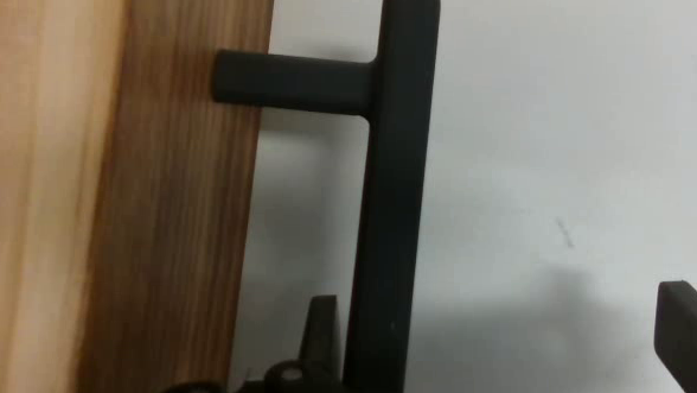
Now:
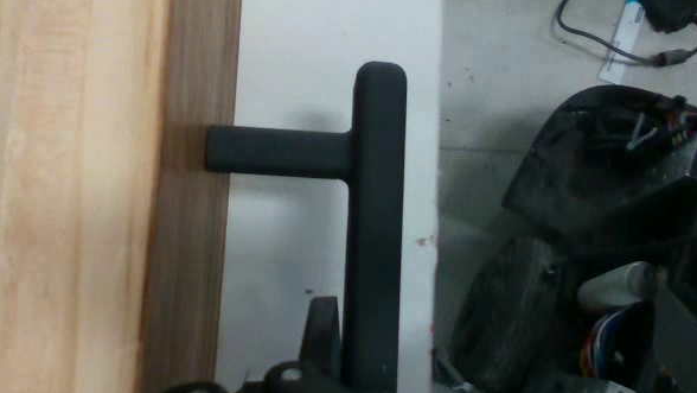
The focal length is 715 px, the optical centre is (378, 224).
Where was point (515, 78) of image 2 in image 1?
out of view
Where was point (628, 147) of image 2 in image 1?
out of view
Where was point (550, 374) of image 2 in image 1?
out of view
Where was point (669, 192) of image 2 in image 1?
out of view
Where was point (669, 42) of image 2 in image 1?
out of view
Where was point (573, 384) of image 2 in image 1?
out of view
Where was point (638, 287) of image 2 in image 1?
out of view
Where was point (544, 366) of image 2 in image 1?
out of view
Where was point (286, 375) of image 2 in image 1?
on the gripper
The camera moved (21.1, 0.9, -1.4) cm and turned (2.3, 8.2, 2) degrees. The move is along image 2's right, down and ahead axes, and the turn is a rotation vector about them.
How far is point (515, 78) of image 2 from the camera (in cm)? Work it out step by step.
In image 1: out of view, so can't triangulate
Depth by eye ~ 85.3 cm
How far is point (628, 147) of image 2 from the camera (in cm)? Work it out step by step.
In image 1: out of view, so can't triangulate
Depth by eye ~ 67.3 cm
